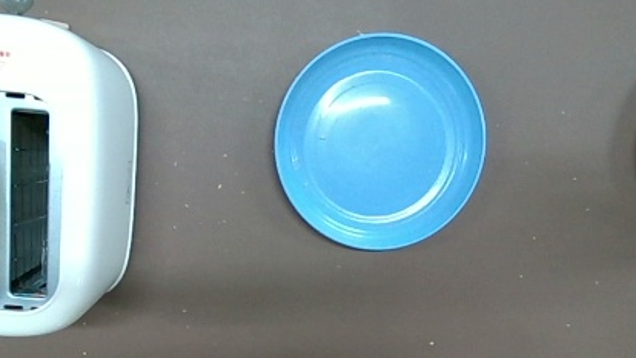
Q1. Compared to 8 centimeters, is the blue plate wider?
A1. Yes

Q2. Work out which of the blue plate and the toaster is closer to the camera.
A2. The toaster

